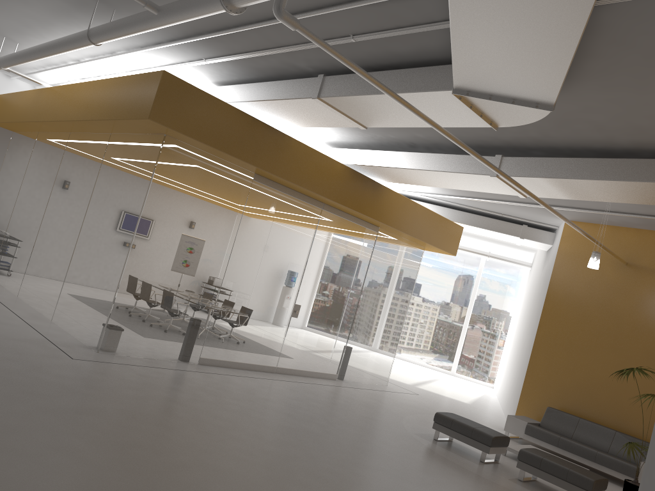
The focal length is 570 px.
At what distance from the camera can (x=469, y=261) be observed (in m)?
20.1

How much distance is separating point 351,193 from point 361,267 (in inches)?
75.4

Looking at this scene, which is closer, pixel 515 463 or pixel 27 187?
pixel 515 463

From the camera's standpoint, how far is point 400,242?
12.4 meters

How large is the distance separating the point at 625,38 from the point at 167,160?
239 inches

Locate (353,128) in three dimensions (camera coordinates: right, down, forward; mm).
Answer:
(442, -1990, 9670)

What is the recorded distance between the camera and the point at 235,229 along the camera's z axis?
30.8 ft

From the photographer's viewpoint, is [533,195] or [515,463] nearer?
[533,195]

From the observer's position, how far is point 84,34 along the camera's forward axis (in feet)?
23.8

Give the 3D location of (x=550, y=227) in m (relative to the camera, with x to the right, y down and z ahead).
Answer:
(5.10, -0.42, 12.99)

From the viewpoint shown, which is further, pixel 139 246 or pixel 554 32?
pixel 139 246

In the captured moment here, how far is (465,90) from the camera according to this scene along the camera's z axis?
5770 millimetres

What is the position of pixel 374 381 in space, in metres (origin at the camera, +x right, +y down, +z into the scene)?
(1.04, 3.02, 12.54)

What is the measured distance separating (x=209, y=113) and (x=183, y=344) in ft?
11.9

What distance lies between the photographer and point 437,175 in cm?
922

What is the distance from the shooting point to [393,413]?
9.85m

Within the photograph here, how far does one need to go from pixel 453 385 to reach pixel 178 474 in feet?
43.4

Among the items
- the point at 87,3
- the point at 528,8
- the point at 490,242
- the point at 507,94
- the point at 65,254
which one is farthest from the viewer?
the point at 490,242

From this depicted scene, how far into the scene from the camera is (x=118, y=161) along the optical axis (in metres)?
9.13

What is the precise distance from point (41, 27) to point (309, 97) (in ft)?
15.9

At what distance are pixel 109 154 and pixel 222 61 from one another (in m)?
2.71

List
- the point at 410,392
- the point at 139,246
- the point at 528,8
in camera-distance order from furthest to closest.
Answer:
1. the point at 410,392
2. the point at 139,246
3. the point at 528,8

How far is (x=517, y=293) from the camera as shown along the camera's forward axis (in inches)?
770
